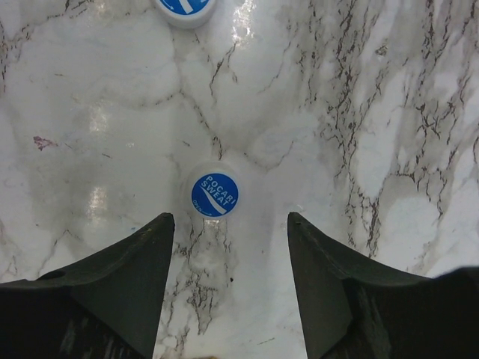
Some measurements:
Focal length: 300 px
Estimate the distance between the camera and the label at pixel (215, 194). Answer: 0.153 m
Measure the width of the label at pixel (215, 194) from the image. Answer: 0.024 m
